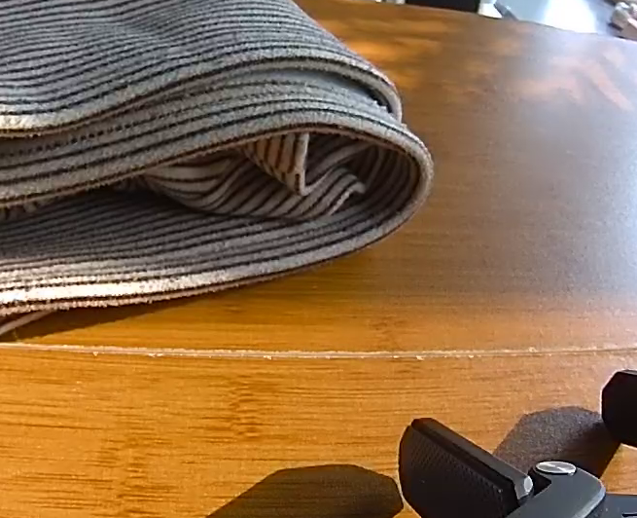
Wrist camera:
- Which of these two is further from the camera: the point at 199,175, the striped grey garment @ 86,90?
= point at 199,175
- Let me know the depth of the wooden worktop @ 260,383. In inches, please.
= 7
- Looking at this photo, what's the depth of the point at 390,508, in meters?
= 0.15
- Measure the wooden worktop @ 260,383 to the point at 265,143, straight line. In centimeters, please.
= 6
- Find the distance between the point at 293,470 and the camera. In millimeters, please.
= 156
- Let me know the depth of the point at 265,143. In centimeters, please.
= 18
